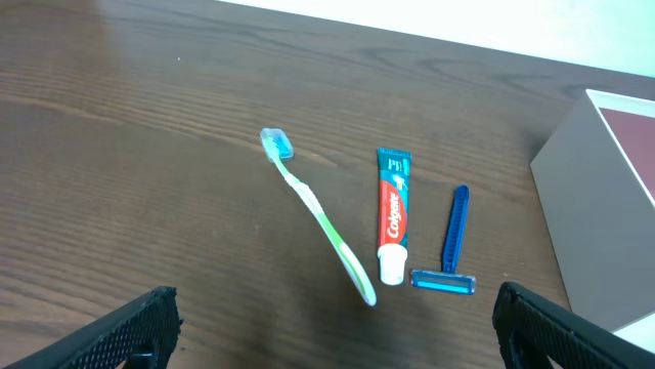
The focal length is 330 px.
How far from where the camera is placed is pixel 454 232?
27.4cm

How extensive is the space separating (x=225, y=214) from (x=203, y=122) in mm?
126

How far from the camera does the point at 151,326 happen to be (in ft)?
0.273

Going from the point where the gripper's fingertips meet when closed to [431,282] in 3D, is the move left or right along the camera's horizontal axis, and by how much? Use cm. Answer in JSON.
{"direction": "right", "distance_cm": 7.5}

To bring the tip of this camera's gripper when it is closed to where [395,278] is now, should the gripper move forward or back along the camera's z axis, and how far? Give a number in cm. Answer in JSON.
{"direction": "forward", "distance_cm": 14.1}

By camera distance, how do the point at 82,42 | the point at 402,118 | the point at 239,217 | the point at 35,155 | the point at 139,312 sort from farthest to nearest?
the point at 82,42
the point at 402,118
the point at 35,155
the point at 239,217
the point at 139,312

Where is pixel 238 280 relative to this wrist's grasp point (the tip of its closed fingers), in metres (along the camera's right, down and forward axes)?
(-0.063, 0.033, 0.139)

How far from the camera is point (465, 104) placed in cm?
42.2

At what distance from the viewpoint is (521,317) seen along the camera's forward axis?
8.4cm

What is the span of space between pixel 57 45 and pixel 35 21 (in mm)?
90

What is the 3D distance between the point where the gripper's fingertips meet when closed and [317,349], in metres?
0.133

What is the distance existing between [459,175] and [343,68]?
22.3 cm

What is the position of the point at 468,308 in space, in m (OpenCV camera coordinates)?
(0.099, 0.088, 0.237)

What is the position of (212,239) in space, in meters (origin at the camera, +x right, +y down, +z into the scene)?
(-0.090, 0.041, 0.254)

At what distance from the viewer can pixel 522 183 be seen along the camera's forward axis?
33.2cm

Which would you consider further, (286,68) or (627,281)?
(286,68)

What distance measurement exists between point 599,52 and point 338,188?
53.2 cm

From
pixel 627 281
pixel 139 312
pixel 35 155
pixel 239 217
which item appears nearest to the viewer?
pixel 139 312

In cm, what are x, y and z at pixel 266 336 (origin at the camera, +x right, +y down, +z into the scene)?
(-4.0, 9.6, 21.0)

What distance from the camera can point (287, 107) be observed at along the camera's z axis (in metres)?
0.379

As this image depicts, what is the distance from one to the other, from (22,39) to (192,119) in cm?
28.9

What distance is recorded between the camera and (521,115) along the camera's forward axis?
41.8 cm

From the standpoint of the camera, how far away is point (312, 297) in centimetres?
23.1

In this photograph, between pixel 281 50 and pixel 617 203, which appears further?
pixel 281 50

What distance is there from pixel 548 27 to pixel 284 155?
48.9cm

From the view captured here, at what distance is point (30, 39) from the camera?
0.426 metres

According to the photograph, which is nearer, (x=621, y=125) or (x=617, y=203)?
(x=617, y=203)
